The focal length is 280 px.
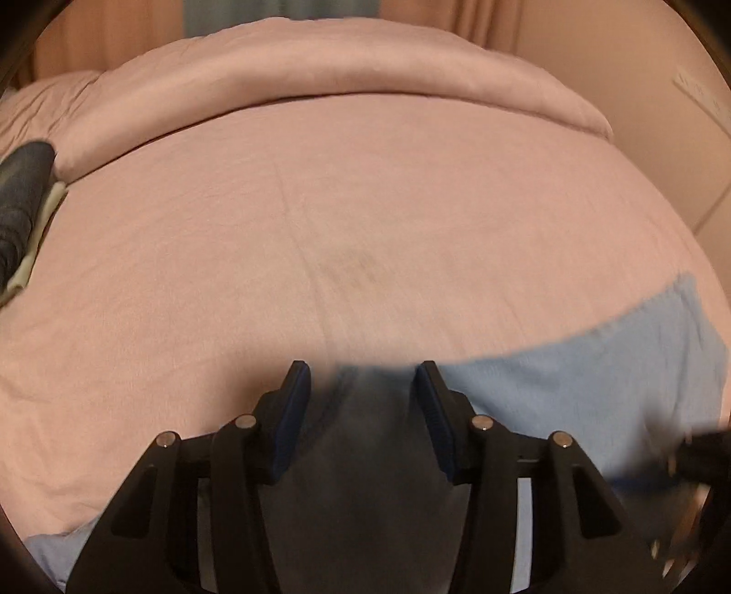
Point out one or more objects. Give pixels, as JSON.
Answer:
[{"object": "pants", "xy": [594, 366]}]

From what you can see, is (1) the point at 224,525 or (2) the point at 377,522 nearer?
(1) the point at 224,525

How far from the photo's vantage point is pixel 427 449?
107mm

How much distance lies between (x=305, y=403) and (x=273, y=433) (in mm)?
27

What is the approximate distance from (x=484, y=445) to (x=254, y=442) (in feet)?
0.218

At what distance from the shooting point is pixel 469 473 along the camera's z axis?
0.212ft

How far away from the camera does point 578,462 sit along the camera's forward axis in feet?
0.176

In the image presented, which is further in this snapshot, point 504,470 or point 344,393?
point 344,393

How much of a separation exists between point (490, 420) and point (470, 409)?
0.010 meters

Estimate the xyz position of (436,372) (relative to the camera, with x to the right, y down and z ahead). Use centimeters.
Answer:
(2.9, 2.6, 10.3)

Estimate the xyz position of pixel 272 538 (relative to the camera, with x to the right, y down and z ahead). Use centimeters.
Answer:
(-3.7, 9.8, 8.2)

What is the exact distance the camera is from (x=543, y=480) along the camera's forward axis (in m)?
0.058

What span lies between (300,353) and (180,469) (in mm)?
71

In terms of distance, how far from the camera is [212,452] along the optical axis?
6.2 cm

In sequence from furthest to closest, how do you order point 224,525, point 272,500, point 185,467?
point 272,500, point 185,467, point 224,525

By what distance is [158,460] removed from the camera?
5.7 centimetres

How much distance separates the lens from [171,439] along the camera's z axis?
0.219 ft

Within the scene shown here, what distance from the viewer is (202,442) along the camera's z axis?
0.235 ft
